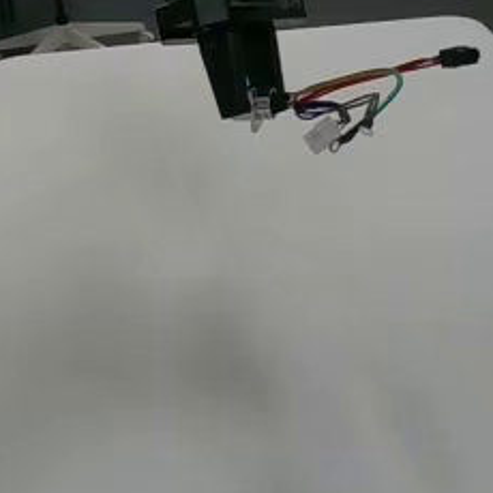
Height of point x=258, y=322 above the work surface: 0cm
